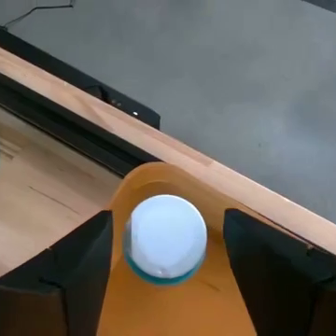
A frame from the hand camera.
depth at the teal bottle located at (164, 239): 3.8 inches
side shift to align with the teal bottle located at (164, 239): left 0.2 inches
